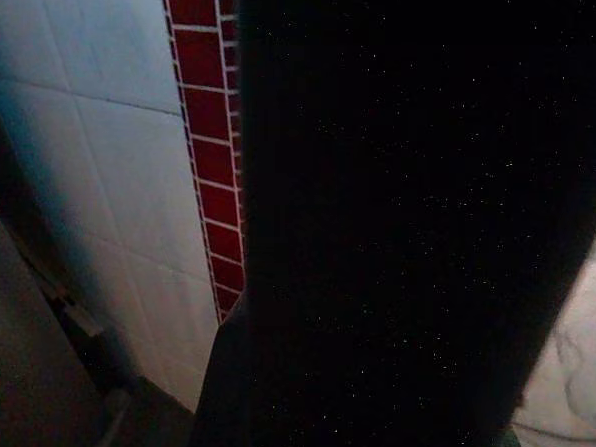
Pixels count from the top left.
Who's farther from the camera here, the point at (185, 89) or the point at (468, 319)?
A) the point at (468, 319)
B) the point at (185, 89)
B) the point at (185, 89)
How far into the scene is the point at (95, 181), counting from the camera?
A) 35 cm
B) 24 cm
C) 51 cm
C) 51 cm
Depth reading at the point at (2, 288)?
A) 53 cm
B) 79 cm
A) 53 cm
What depth would a depth sensor at the camera report for the point at (379, 220)?
A) 6 cm
B) 10 cm
A) 6 cm
